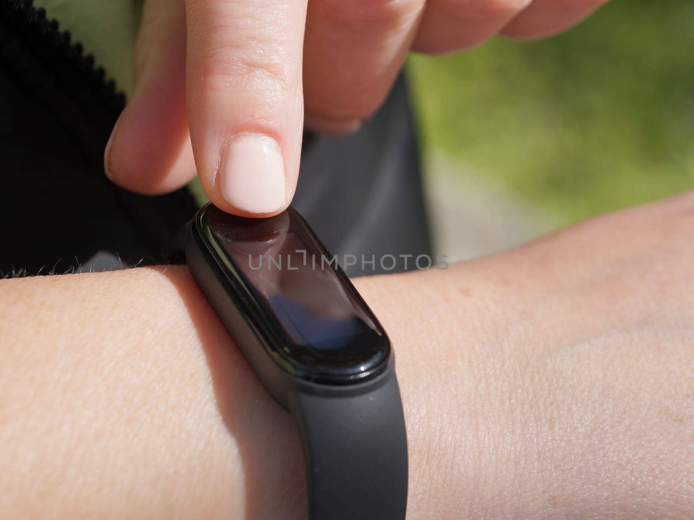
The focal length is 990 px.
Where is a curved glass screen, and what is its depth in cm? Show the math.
Position in the image: (299, 297)
Endpoints: (210, 205), (367, 376)
Size in the image = √((367 − 210)² + (376 − 205)²) = 232 px
Actual size ≈ 3.5 cm
Distance from the camera = focal length × actual size / size in the image = 990 × 3.5 / 232 = 14.9 cm
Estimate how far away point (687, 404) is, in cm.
16.8
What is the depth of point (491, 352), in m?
0.172
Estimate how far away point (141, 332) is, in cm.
15.2
